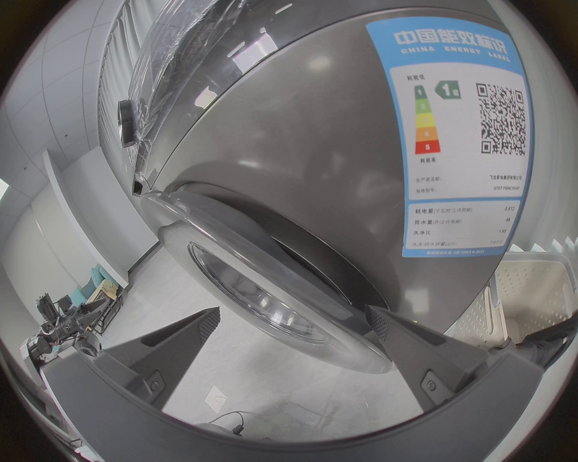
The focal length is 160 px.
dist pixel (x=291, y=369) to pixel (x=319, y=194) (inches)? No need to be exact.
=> 28 inches
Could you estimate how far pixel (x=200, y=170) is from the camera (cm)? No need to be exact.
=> 12 centimetres
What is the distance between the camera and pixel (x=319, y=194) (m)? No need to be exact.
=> 0.08 metres
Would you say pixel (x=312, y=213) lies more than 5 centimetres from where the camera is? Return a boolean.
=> True
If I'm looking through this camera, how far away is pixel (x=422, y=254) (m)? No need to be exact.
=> 0.07 metres
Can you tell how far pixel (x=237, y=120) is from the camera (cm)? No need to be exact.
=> 7 centimetres
